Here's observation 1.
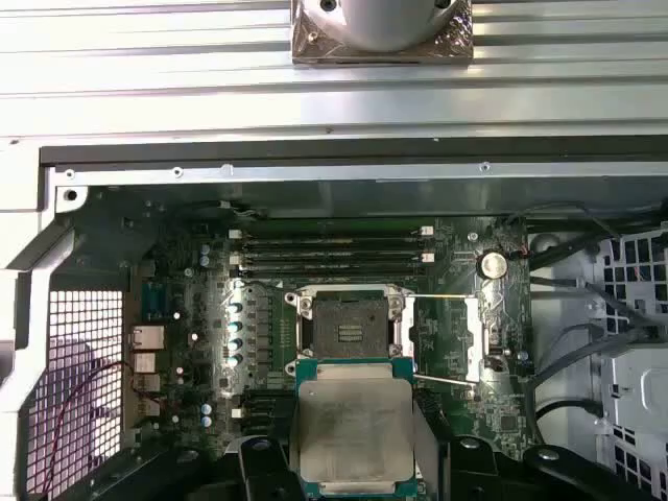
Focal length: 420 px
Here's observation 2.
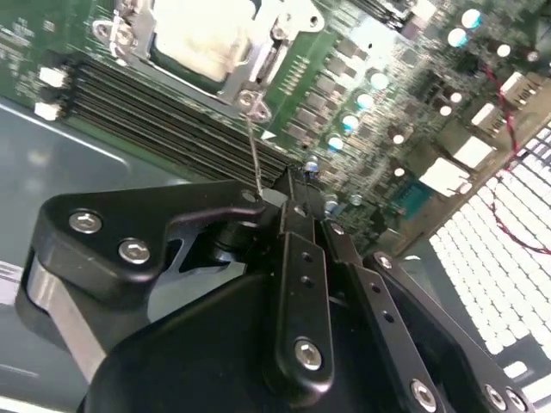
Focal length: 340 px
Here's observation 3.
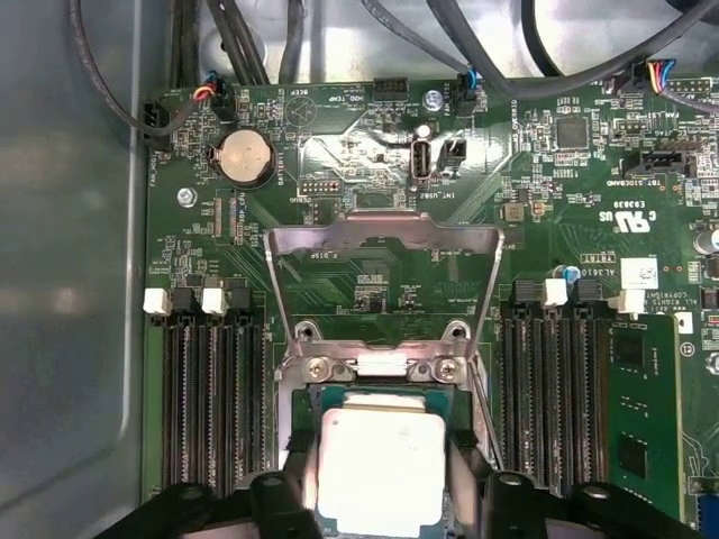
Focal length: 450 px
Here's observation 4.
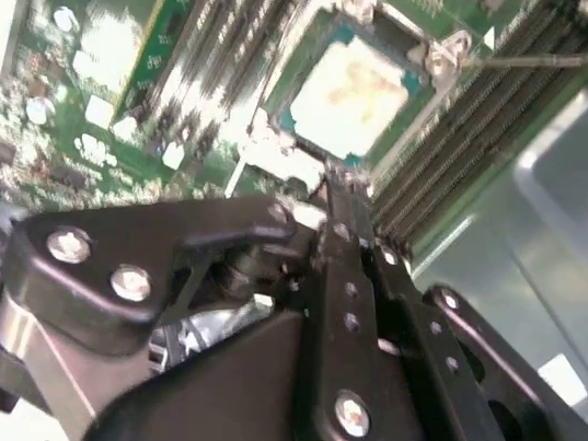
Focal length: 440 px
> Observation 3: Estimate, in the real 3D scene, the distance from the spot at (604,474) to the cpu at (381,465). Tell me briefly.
roughly 7.7 centimetres
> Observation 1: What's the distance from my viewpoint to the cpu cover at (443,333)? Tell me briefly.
Looks like 32.5 centimetres.
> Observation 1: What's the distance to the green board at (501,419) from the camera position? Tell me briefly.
Somewhere near 31.9 centimetres.
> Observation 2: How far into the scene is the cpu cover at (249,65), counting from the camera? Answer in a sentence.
The cpu cover at (249,65) sits about 17.8 centimetres away.
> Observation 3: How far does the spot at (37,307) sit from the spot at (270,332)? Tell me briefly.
7.3 centimetres or so.
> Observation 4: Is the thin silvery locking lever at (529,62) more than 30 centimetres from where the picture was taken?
no
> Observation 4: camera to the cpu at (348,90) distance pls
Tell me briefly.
Somewhere near 19.4 centimetres.
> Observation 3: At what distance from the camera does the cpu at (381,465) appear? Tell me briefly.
15.2 centimetres or so.
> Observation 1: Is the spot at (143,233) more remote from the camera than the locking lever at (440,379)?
no
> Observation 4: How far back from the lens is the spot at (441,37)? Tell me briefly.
18.8 centimetres, roughly.
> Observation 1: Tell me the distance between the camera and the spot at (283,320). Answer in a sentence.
It's 32.7 centimetres away.
